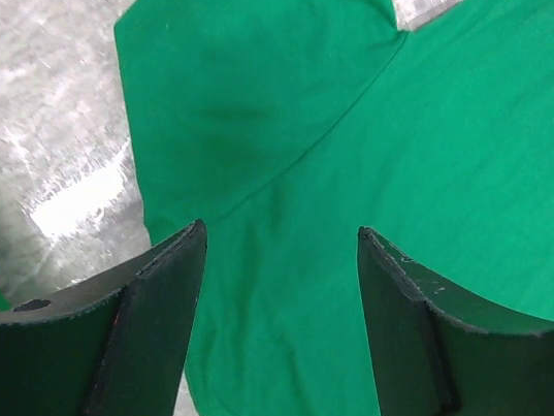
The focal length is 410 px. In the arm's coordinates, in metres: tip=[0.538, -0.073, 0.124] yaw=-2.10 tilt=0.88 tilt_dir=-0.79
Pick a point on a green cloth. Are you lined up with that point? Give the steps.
Green cloth: at (296, 122)
Where the gripper would land if lowered vertically: (237, 207)
Offset right in the picture ≈ 0.037 m
Offset up in the picture ≈ 0.054 m
Picture right, in the arm's axes = (cos(yaw), sin(yaw)) = (cos(-2.10), sin(-2.10)) = (-0.505, -0.863)
Picture up, in the arm's axes = (-sin(yaw), cos(yaw)) = (0.863, -0.505)
Move = offset right × picture right + offset up × picture up = 0.037 × (-0.505, -0.863) + 0.054 × (0.863, -0.505) = (0.028, -0.059) m
New position = tip + move = (0.538, -0.073) + (0.028, -0.059) = (0.566, -0.132) m
Length of the move = √(0.028² + (-0.059)²) = 0.065 m
Lined up (within 0.02 m)? 0.065 ≥ 0.02, so no
